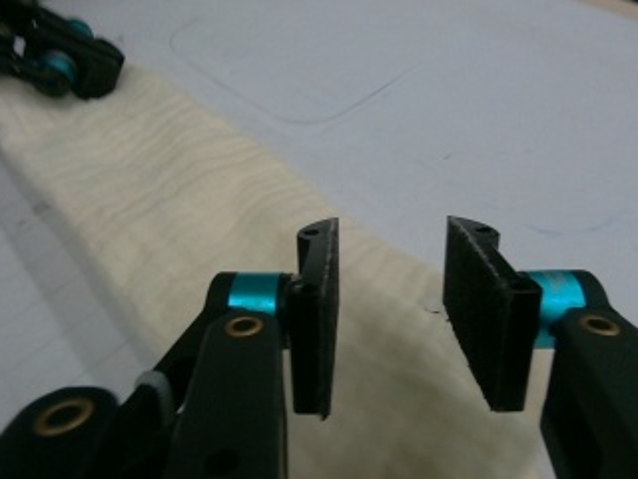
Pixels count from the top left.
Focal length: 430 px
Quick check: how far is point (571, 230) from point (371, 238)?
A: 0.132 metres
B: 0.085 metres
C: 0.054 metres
B
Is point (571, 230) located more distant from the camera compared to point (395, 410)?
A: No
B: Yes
B
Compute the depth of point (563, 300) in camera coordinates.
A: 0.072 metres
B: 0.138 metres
A
